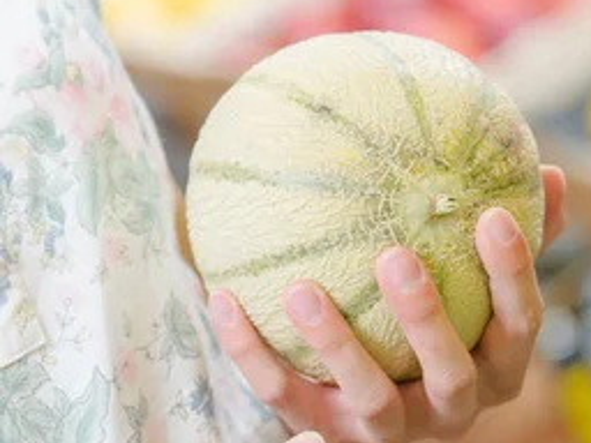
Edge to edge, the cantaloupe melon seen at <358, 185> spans 5.9 inches.
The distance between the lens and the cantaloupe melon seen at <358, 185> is 43.2 inches.
